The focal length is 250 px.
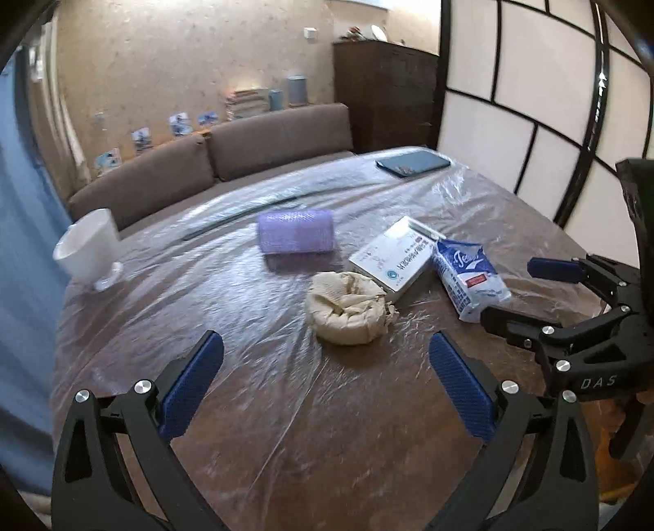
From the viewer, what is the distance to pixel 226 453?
113 mm

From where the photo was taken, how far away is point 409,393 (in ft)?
0.47

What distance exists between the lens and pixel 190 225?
0.28 meters

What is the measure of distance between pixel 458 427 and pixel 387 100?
1.88 meters

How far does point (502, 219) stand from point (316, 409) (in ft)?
1.05

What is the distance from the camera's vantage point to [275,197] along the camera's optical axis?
31.2cm

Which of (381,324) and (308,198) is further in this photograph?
(308,198)

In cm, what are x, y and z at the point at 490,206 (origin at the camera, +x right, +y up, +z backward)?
(23.7, 8.7, -29.8)

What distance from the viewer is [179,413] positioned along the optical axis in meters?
0.06

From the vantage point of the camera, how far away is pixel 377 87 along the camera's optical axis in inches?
53.34

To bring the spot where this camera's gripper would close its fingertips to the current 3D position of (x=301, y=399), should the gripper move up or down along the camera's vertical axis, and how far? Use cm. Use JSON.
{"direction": "down", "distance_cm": 4.8}

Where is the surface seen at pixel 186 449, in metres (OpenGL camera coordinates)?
(-0.089, -0.117, -0.111)

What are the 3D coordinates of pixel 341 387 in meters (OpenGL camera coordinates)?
(0.011, -0.077, -0.148)

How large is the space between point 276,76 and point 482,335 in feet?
6.25

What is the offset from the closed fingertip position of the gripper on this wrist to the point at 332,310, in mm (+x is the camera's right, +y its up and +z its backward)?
(5, 6, -35)

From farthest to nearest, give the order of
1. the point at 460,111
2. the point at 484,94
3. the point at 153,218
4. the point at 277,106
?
the point at 277,106
the point at 153,218
the point at 460,111
the point at 484,94

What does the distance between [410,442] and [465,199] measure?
1.026 ft

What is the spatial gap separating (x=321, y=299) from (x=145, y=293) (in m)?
0.18

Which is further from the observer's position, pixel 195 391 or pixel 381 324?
pixel 381 324

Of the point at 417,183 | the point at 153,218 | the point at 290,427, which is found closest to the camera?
the point at 290,427

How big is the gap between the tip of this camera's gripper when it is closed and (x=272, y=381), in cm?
5.6

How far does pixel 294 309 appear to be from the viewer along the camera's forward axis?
0.19 meters

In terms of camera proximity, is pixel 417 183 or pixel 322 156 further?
pixel 322 156

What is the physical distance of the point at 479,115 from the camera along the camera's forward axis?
2.547 ft

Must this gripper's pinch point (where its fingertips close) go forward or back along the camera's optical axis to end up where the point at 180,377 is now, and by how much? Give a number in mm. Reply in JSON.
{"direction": "back", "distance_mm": 59}

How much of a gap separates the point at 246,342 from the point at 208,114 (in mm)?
1684

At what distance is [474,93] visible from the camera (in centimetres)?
72.8
